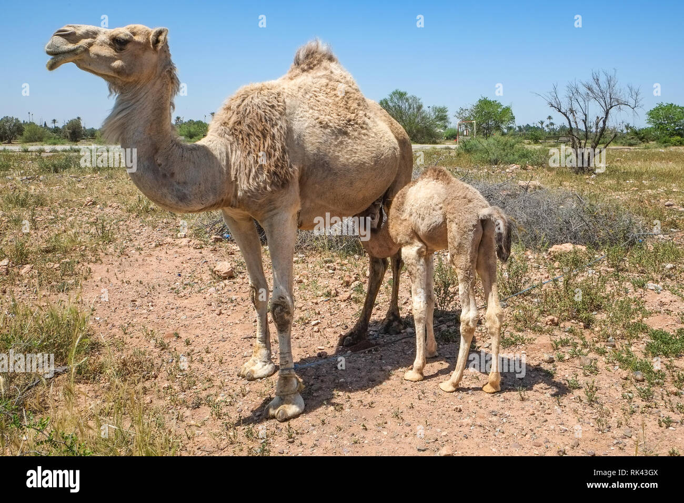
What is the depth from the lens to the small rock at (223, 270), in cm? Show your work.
Edge pixels: (213, 270), (233, 270)
Physical span across the line of sight ≈ 31.1 cm
Apparent span = 233 − 213 = 20 px
Focal length ≈ 520 px
Distance from the camera = focal length × physical span ÷ apparent span = 520 × 31.1 ÷ 20 = 808.6 cm
